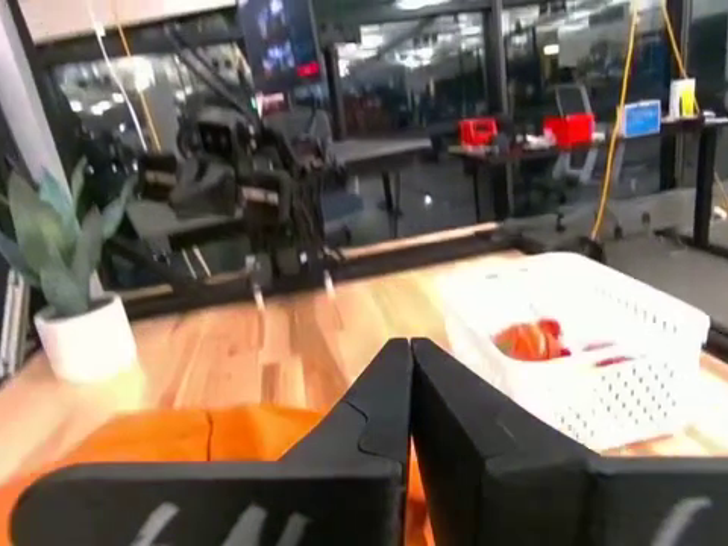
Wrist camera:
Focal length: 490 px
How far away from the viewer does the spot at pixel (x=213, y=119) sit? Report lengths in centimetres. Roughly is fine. 57
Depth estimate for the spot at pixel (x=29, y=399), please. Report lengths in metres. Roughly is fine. 0.54
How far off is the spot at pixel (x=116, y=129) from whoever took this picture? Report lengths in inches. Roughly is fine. 124
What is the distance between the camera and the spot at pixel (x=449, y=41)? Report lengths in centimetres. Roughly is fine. 350
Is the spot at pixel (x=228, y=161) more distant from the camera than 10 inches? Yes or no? yes
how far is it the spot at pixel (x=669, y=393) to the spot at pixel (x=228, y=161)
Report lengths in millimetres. 489
